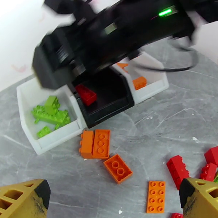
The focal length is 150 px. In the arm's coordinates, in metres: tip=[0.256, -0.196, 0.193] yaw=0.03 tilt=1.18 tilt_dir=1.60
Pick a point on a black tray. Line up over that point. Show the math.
Black tray: at (110, 105)
Spot straight below the gripper: (116, 208)
Offset right in the picture: about -0.010 m
Offset up in the picture: about 0.205 m
Picture right, in the arm's axes = (cos(yaw), sin(yaw)) = (cos(0.03), sin(0.03)) = (1.000, 0.030)
Picture up, in the arm's axes = (-sin(yaw), cos(yaw)) = (-0.030, 1.000)
Move = offset right * picture right + offset up * picture up = -0.010 * (1.000, 0.030) + 0.205 * (-0.030, 1.000) = (-0.016, 0.205) m
Target = tip + move = (0.256, -0.196) + (-0.016, 0.205) = (0.240, 0.009) m
Length of the move = sqrt((-0.016)^2 + 0.205^2) = 0.206 m
Lined up before moving (within 0.02 m)? 0.206 >= 0.02, so no
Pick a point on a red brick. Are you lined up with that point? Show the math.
Red brick: at (86, 94)
Spot straight below the gripper: (116, 208)
Offset right in the picture: about -0.072 m
Offset up in the picture: about 0.256 m
Picture right, in the arm's axes = (cos(yaw), sin(yaw)) = (cos(0.03), sin(0.03)) = (1.000, 0.030)
Picture up, in the arm's axes = (-sin(yaw), cos(yaw)) = (-0.030, 1.000)
Move = offset right * picture right + offset up * picture up = -0.072 * (1.000, 0.030) + 0.256 * (-0.030, 1.000) = (-0.080, 0.254) m
Target = tip + move = (0.256, -0.196) + (-0.080, 0.254) = (0.176, 0.058) m
Length of the move = sqrt((-0.080)^2 + 0.254^2) = 0.266 m
Lined up (within 0.02 m)? 0.266 >= 0.02, so no
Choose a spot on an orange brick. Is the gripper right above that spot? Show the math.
Orange brick: at (140, 82)
Spot straight below the gripper: (116, 208)
Offset right in the picture: about 0.065 m
Offset up in the picture: about 0.291 m
Picture right, in the arm's axes = (cos(yaw), sin(yaw)) = (cos(0.03), sin(0.03)) = (1.000, 0.030)
Picture up, in the arm's axes = (-sin(yaw), cos(yaw)) = (-0.030, 1.000)
Move = offset right * picture right + offset up * picture up = 0.065 * (1.000, 0.030) + 0.291 * (-0.030, 1.000) = (0.056, 0.293) m
Target = tip + move = (0.256, -0.196) + (0.056, 0.293) = (0.312, 0.097) m
Length of the move = sqrt(0.056^2 + 0.293^2) = 0.298 m
Lined up (within 0.02 m)? 0.298 >= 0.02, so no
